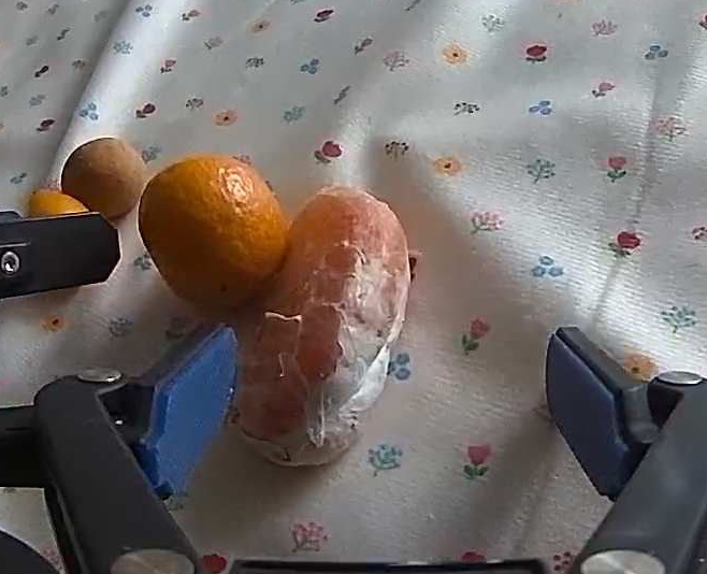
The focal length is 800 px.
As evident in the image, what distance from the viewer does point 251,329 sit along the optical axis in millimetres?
197

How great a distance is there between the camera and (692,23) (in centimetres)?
21.9

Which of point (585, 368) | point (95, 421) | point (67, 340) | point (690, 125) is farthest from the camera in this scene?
point (67, 340)

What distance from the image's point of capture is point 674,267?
177 millimetres

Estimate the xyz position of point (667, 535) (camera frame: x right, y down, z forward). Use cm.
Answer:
(2.7, 2.3, 6.4)

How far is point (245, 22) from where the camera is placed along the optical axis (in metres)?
0.29

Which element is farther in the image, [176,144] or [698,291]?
[176,144]

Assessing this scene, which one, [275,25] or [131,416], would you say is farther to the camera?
[275,25]

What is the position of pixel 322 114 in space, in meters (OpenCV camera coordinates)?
(-0.010, -0.053, 0.244)

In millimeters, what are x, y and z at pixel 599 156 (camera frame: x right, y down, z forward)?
(65, -33, 203)

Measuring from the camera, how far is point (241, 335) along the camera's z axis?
0.20m

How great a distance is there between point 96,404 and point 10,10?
339mm

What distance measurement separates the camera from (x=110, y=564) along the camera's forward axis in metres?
0.06

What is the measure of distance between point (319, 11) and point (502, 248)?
0.14m

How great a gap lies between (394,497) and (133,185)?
0.412ft

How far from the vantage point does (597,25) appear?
0.23m

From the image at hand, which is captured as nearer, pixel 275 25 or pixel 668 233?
pixel 668 233

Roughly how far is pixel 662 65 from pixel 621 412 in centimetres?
15.4

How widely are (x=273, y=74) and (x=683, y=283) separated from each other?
6.13 inches

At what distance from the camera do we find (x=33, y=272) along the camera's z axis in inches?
6.90

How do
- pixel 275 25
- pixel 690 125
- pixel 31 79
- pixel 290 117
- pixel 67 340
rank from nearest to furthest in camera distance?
pixel 690 125 < pixel 67 340 < pixel 290 117 < pixel 275 25 < pixel 31 79

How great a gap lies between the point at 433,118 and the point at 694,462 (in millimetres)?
167

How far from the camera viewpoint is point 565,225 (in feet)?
0.63
